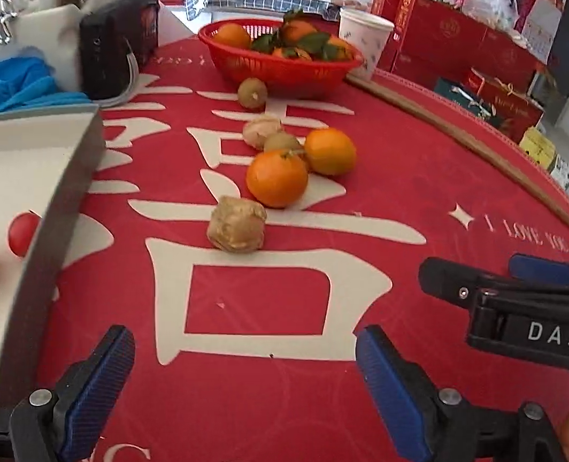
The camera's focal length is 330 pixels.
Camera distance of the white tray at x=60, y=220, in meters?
Approximately 0.135 m
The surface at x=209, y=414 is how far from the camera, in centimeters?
Approximately 11.3 cm
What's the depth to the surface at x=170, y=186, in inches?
Approximately 7.6 in
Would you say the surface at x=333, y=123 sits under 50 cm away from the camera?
Yes
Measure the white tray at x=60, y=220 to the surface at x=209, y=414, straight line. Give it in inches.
Approximately 4.6 in
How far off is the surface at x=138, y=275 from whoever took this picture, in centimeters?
Approximately 14.8 cm
